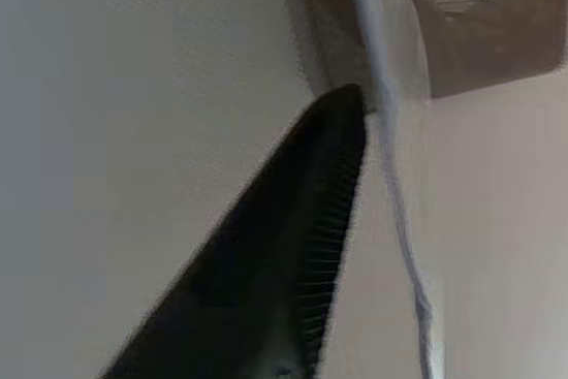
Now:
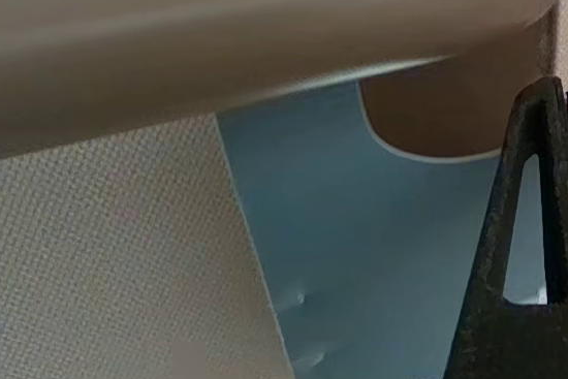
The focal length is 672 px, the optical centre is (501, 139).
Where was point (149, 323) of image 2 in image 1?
out of view
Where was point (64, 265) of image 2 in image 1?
out of view
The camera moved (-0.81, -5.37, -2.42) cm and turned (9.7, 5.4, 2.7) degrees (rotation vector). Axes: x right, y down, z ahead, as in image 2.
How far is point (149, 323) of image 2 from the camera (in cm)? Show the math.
In image 1: out of view, so can't triangulate
Depth by eye ≈ 16.8 cm
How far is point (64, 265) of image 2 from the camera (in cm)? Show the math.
In image 1: out of view, so can't triangulate
Depth by eye ≈ 14.9 cm
